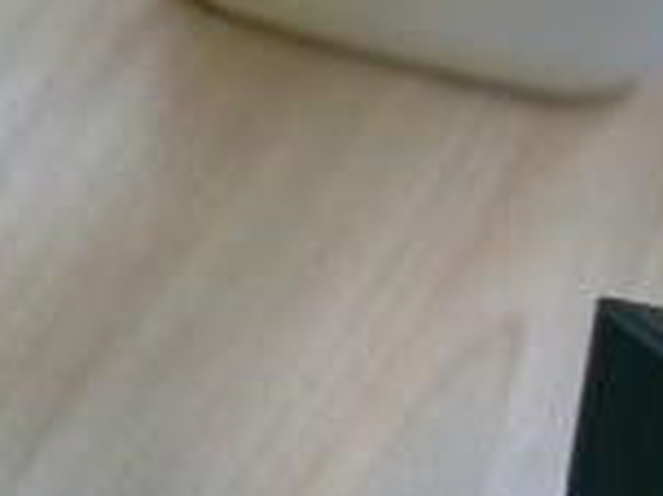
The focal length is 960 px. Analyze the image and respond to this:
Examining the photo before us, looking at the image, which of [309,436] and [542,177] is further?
[542,177]

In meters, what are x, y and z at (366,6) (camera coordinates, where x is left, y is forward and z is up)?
(-0.005, 0.175, 0.042)

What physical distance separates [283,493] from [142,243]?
47 millimetres

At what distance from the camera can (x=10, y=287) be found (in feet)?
0.461

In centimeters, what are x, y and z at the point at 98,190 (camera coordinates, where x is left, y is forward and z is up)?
(3.8, 15.4, 0.9)

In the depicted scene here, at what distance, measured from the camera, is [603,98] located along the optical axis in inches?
7.44

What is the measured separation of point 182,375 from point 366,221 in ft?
0.140

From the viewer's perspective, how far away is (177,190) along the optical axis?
6.20 inches

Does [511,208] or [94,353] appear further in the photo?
[511,208]

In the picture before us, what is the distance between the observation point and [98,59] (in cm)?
17.2

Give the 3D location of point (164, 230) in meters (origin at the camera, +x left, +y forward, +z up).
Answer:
(0.027, 0.153, 0.003)

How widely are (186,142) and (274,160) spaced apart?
15mm

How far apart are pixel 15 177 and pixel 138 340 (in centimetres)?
3.7

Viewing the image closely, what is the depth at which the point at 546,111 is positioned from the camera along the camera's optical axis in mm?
184

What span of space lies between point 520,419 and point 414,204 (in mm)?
41

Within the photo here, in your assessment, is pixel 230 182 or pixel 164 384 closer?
pixel 164 384

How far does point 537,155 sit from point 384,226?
0.110 ft

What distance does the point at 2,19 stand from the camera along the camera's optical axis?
0.571ft

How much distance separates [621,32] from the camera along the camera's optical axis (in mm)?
180

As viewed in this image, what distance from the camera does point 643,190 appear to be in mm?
177

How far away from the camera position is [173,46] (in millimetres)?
178
